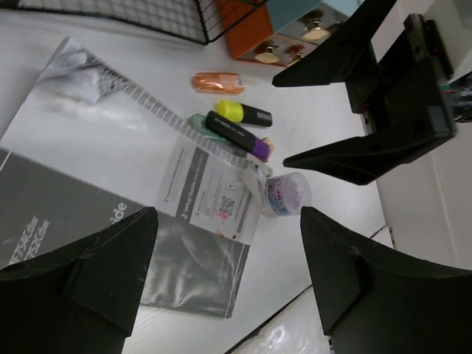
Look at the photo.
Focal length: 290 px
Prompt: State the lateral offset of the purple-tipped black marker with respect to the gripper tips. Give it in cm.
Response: left: 1.7 cm

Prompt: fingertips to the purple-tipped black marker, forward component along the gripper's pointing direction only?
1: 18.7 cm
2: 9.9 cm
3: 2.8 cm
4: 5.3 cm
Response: 1

